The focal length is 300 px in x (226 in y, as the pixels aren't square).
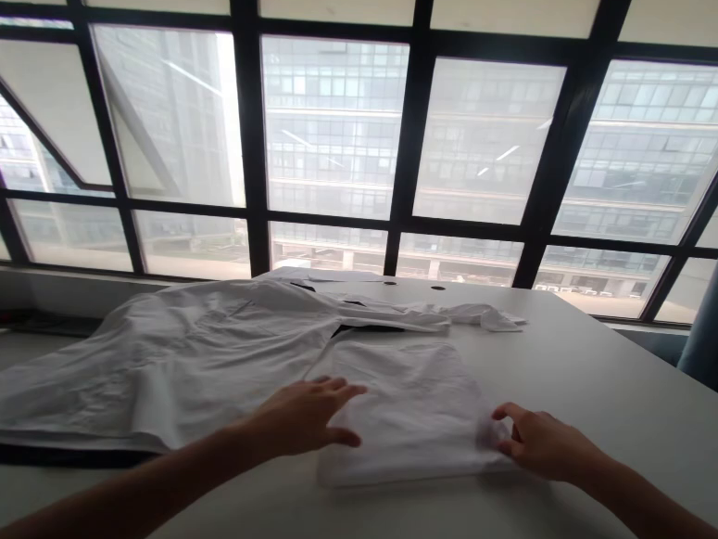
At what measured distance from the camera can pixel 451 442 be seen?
332mm

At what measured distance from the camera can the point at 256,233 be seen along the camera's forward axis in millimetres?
1982

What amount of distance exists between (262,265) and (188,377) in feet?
5.395

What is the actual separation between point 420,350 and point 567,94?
1911 millimetres

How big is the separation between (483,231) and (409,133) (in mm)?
782

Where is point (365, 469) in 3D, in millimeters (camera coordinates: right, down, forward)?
(7, 282, 296)

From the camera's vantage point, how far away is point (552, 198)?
1.573 meters

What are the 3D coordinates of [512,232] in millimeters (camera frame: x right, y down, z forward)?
(921, -301, 1688)

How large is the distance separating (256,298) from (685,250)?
2367 millimetres

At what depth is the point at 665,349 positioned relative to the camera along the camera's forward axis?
149.2cm

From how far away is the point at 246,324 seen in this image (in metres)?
0.684

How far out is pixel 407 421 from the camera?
1.209 ft

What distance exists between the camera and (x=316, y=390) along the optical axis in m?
0.325

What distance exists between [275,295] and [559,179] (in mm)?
1687

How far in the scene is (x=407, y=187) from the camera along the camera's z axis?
1665mm

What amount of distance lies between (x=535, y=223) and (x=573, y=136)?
592mm

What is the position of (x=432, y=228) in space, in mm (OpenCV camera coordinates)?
(445, -326, 1744)

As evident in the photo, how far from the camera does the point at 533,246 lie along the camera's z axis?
1641 mm
